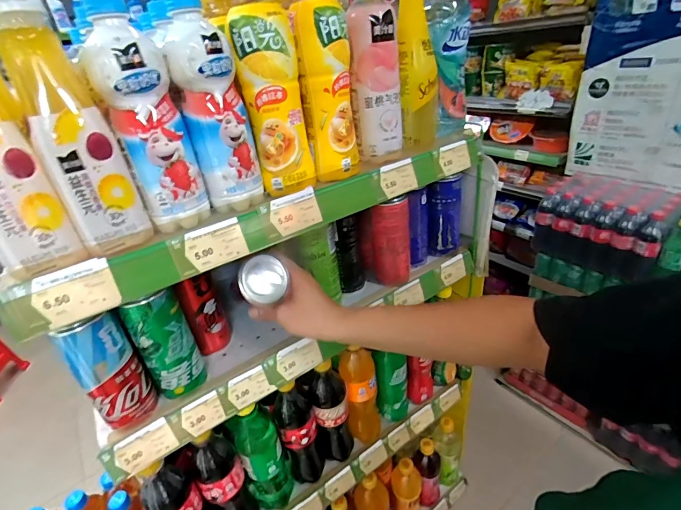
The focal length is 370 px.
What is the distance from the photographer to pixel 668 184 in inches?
47.33

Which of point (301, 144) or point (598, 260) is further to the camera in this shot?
point (598, 260)

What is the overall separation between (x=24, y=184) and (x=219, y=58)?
18.9 centimetres

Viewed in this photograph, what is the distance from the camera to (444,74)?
512 millimetres

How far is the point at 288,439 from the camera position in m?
0.590

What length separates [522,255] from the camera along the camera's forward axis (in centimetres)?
194.7

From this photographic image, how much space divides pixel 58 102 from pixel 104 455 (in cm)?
35.4

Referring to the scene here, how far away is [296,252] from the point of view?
0.516m

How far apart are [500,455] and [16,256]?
164.8 cm

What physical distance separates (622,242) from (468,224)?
2.666 ft

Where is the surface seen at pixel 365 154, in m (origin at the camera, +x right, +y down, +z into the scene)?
(0.033, -0.132, 0.489)

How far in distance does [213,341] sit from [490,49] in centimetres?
183.8

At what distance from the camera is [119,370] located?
0.393 meters

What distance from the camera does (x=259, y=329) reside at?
53.6cm

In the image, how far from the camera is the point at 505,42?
1661 mm

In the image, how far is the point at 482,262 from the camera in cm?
68.8

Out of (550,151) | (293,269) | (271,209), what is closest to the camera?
(271,209)

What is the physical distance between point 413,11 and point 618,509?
57.4 cm

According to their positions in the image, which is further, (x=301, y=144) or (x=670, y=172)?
(x=670, y=172)

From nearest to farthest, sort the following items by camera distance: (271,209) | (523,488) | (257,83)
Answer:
(257,83) → (271,209) → (523,488)

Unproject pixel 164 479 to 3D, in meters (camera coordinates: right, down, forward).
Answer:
(-0.234, 0.299, 0.495)

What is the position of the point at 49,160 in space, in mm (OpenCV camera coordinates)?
(-228, -74, 292)
